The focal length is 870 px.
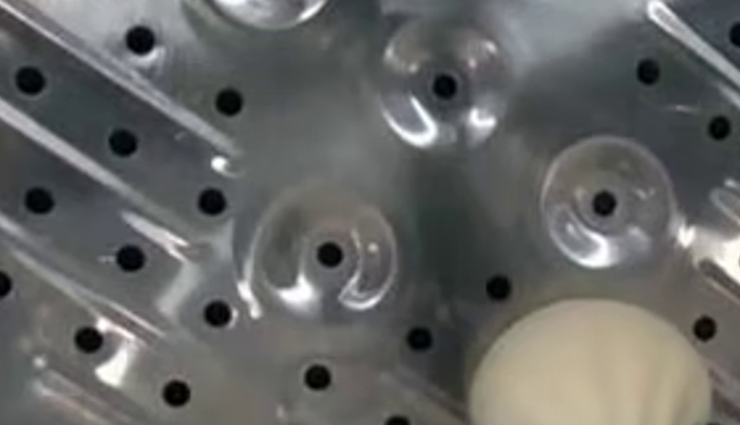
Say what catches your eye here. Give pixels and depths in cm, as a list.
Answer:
- baozi [585, 415]: 20.8 cm
- tray [366, 159]: 22.7 cm

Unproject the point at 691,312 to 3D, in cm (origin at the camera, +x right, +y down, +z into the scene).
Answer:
(8.7, 2.7, 22.3)

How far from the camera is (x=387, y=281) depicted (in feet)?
0.754

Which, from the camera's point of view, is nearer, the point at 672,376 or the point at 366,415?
the point at 672,376

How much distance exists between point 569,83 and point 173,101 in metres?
0.098

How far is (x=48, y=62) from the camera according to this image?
23.1cm

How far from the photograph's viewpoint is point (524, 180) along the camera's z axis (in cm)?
22.4

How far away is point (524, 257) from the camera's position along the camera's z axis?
0.226m

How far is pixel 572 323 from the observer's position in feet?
0.736

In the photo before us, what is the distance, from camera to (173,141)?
0.754 feet

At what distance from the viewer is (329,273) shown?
0.231 meters

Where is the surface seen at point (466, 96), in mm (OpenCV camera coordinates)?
(25, -29, 224)

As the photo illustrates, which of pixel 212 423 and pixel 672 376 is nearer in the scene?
pixel 672 376

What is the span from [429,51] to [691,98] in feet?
0.226

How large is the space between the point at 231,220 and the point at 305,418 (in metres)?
0.055

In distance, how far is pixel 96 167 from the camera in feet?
0.761

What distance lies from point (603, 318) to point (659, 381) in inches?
0.89
